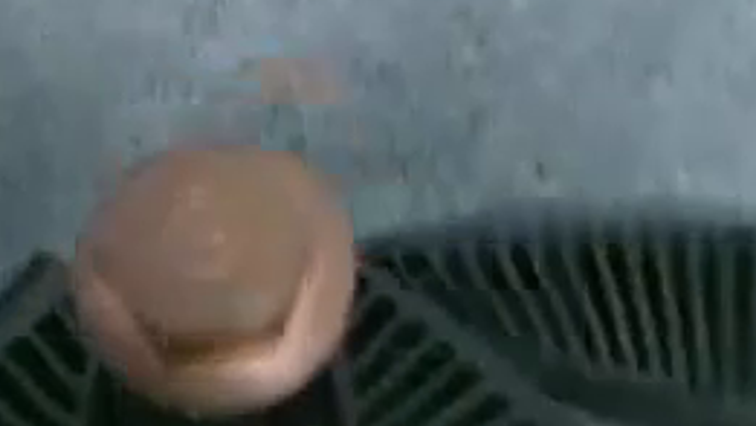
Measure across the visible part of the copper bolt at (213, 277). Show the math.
True size ≈ 2.2 cm
Endpoints: (208, 416), (219, 147)
Apparent size = sqrt((219 - 208)^2 + (416 - 147)^2) = 269 px
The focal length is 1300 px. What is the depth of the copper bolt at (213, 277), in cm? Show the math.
Distance = focal length * true size / apparent size = 1300 * 2.2 / 269 = 10.6 cm
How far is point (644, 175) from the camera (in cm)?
36.7
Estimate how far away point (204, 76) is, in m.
0.323
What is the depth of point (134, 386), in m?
0.108
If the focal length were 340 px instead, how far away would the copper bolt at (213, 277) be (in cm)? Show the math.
Distance = focal length * true size / apparent size = 340 * 2.2 / 269 = 2.8 cm
